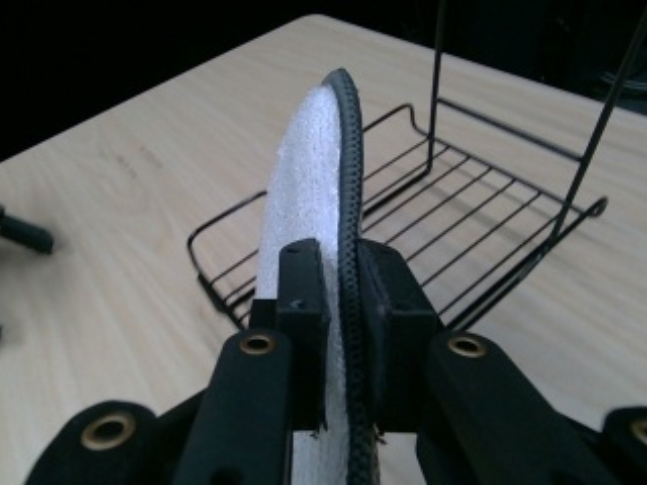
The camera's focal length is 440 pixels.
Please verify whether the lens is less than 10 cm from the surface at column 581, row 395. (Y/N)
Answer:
N.
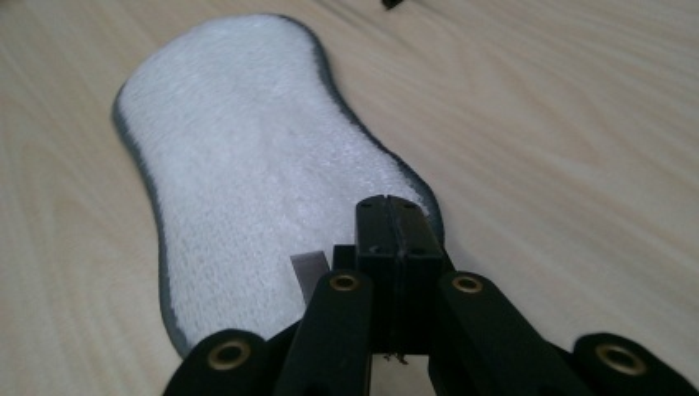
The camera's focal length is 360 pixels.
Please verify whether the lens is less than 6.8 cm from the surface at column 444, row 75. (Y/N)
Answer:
N.
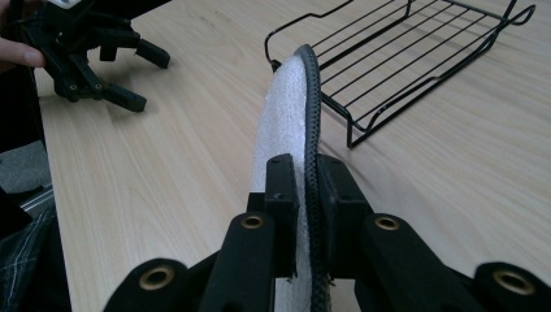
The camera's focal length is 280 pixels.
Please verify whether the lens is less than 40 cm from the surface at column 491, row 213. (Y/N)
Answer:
Y.
